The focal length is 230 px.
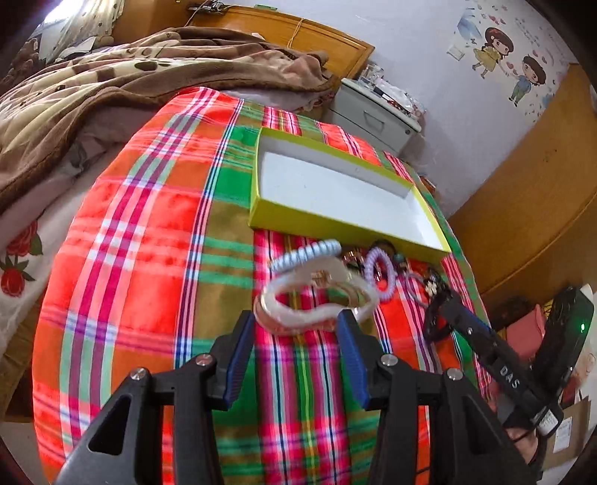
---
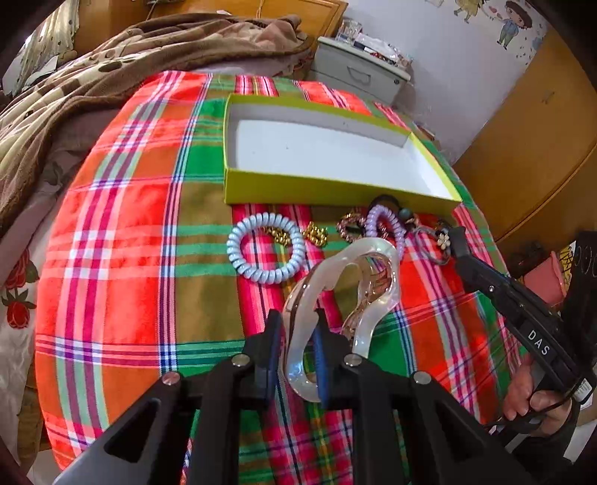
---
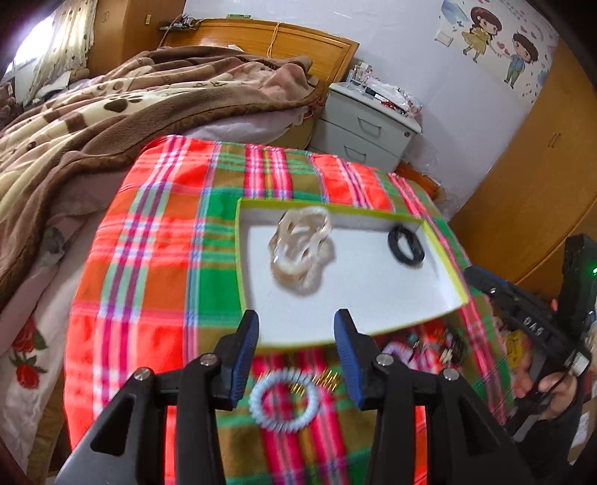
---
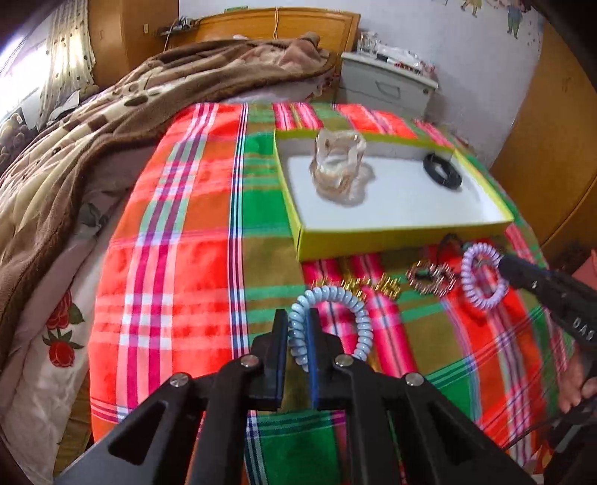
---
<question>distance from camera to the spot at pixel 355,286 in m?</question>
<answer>About 0.164 meters.</answer>
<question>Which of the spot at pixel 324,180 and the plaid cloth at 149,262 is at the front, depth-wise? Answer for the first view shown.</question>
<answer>The plaid cloth at 149,262.</answer>
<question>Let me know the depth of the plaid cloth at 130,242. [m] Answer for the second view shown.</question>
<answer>About 0.133 meters.</answer>
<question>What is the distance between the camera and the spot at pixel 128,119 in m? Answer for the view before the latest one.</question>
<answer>About 0.297 meters.</answer>
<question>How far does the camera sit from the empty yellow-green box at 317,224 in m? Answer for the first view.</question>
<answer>About 0.205 meters.</answer>
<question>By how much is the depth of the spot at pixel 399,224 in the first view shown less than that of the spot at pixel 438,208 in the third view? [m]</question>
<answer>0.998 meters.</answer>
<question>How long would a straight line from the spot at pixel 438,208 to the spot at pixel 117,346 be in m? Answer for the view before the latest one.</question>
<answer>About 1.664 meters.</answer>
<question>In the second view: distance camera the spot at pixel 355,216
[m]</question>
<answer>About 0.189 meters.</answer>
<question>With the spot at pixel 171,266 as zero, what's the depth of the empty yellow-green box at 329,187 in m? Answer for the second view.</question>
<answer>About 0.041 meters.</answer>
